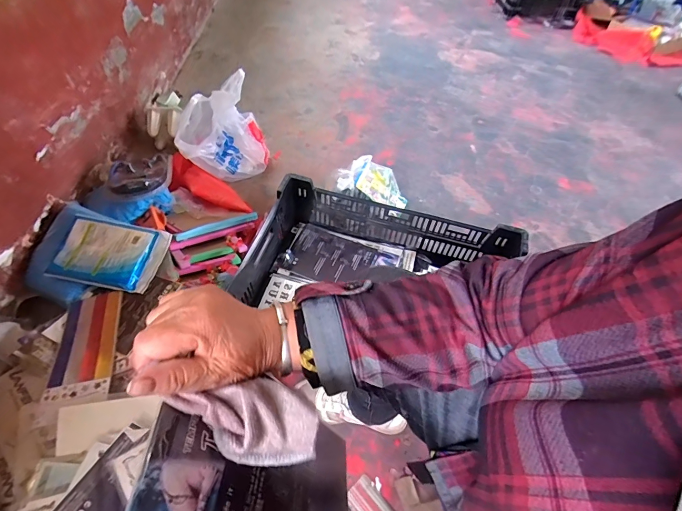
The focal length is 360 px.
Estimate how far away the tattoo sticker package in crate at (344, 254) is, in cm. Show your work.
Opposite edges: (300, 228), (397, 262)
True size ≈ 27.2 cm
Size in the image = √((397 − 300)² + (262 − 228)²) = 103 px
Distance from the camera = focal length × true size / size in the image = 360 × 27.2 / 103 = 95.1 cm
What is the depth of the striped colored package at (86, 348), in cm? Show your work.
Opposite edges: (106, 292), (73, 399)
True size ≈ 20.7 cm
Size in the image = √((106 − 73)² + (399 − 292)²) = 112 px
Distance from the camera = focal length × true size / size in the image = 360 × 20.7 / 112 = 66.5 cm
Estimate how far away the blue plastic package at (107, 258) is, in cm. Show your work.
Opposite edges: (62, 243), (159, 268)
True size ≈ 21.5 cm
Size in the image = √((159 − 62)² + (268 − 243)²) = 100 px
Distance from the camera = focal length × true size / size in the image = 360 × 21.5 / 100 = 77.4 cm
